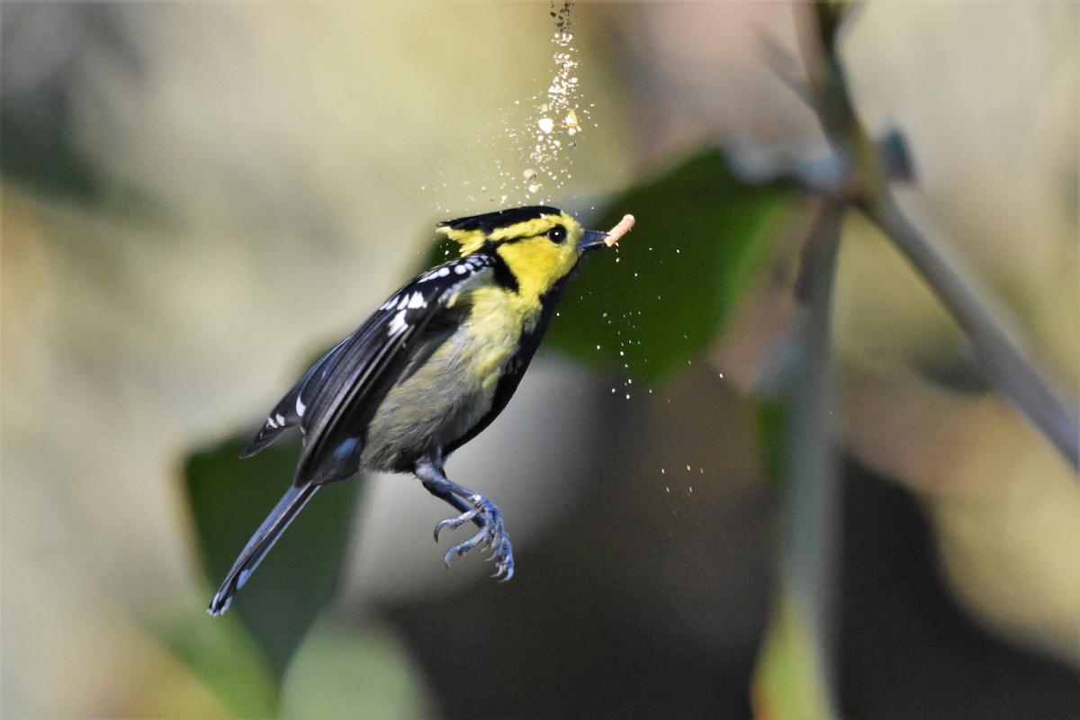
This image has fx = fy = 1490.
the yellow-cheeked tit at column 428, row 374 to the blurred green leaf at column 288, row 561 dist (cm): 7.1
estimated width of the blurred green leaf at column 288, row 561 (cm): 5.3
